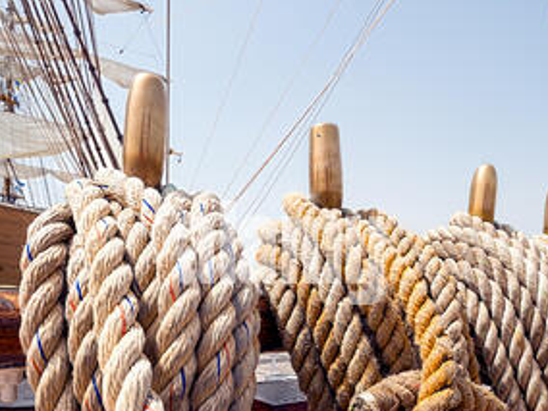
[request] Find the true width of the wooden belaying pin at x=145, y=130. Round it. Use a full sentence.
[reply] A grasp on the wooden belaying pin at x=145, y=130 requires a jaw opening of about 5 cm.
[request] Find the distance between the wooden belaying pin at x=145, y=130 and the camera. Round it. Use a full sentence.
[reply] The wooden belaying pin at x=145, y=130 sits 64 cm from the camera.
